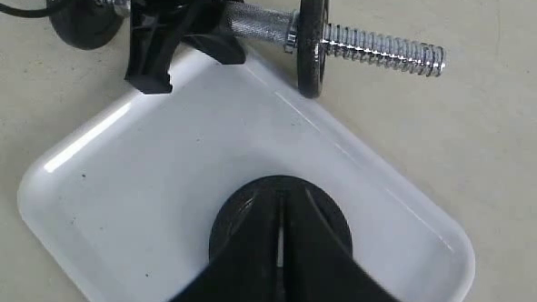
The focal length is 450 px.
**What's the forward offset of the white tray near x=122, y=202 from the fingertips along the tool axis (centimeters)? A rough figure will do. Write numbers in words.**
Sixteen centimetres

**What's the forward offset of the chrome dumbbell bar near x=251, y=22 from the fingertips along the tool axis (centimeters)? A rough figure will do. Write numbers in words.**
Nineteen centimetres

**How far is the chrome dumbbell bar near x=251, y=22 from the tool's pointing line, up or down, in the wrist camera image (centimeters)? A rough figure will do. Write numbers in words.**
Up by two centimetres

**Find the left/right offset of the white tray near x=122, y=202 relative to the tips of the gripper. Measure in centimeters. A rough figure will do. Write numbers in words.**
Left by eleven centimetres

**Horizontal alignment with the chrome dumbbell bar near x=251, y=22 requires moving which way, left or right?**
Left

